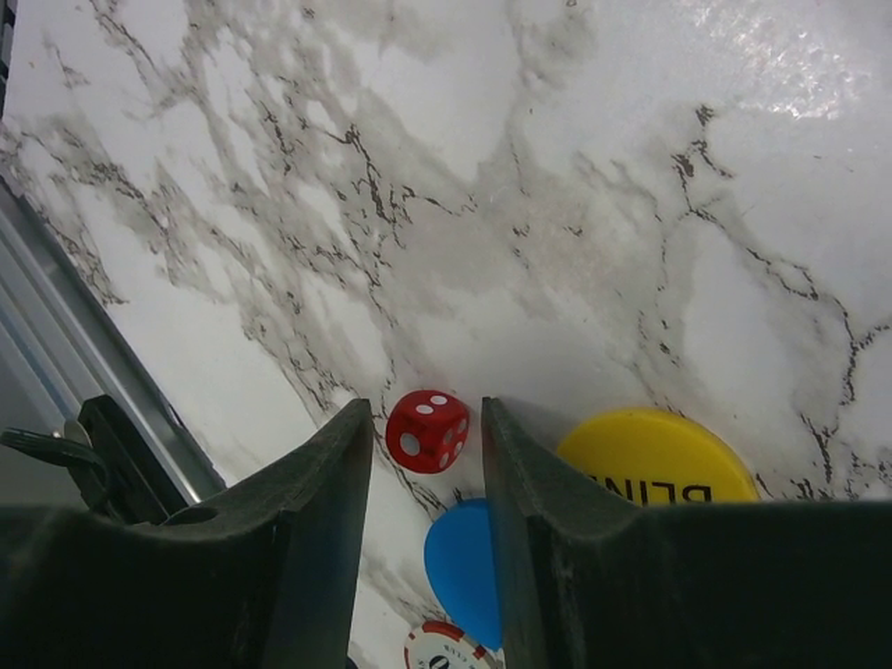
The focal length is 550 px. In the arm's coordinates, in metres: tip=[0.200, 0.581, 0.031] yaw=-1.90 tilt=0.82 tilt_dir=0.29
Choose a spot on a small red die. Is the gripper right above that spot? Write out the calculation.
Small red die: at (428, 431)
Where the gripper would land: (427, 409)
Gap right in the picture ~ 0.003 m
Gap up in the picture ~ -0.004 m
Picture right, in the arm's axes = (cos(yaw), sin(yaw)) = (cos(-1.90), sin(-1.90)) = (-0.323, -0.946)
Picture up, in the arm's axes = (-sin(yaw), cos(yaw)) = (0.946, -0.323)
Move = gap right * picture right + gap up * picture up = 0.003 * (-0.323, -0.946) + (-0.004) * (0.946, -0.323) = (-0.005, -0.002) m
New position = tip + move = (0.200, 0.581) + (-0.005, -0.002) = (0.195, 0.579) m
Distance to move = sqrt((-0.005)**2 + (-0.002)**2) = 0.005 m
Lined up (within 0.02 m)? 0.005 < 0.02, so yes
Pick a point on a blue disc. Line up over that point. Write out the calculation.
Blue disc: at (467, 565)
Where the gripper would land: (427, 409)
Gap right in the picture ~ 0.008 m
Gap up in the picture ~ -0.051 m
Picture right, in the arm's axes = (cos(yaw), sin(yaw)) = (cos(-1.90), sin(-1.90)) = (-0.323, -0.946)
Picture up, in the arm's axes = (-sin(yaw), cos(yaw)) = (0.946, -0.323)
Move = gap right * picture right + gap up * picture up = 0.008 * (-0.323, -0.946) + (-0.051) * (0.946, -0.323) = (-0.051, 0.009) m
New position = tip + move = (0.200, 0.581) + (-0.051, 0.009) = (0.149, 0.590) m
Distance to move = sqrt((-0.051)**2 + 0.009**2) = 0.052 m
Already lined up (within 0.02 m)? 0.052 >= 0.02, so no
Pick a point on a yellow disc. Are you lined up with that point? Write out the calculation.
Yellow disc: at (655, 452)
Where the gripper would land: (427, 409)
Gap right in the picture ~ 0.058 m
Gap up in the picture ~ -0.002 m
Picture right, in the arm's axes = (cos(yaw), sin(yaw)) = (cos(-1.90), sin(-1.90)) = (-0.323, -0.946)
Picture up, in the arm's axes = (-sin(yaw), cos(yaw)) = (0.946, -0.323)
Move = gap right * picture right + gap up * picture up = 0.058 * (-0.323, -0.946) + (-0.002) * (0.946, -0.323) = (-0.021, -0.054) m
New position = tip + move = (0.200, 0.581) + (-0.021, -0.054) = (0.179, 0.527) m
Distance to move = sqrt((-0.021)**2 + (-0.054)**2) = 0.058 m
Lined up (within 0.02 m)? 0.058 >= 0.02, so no
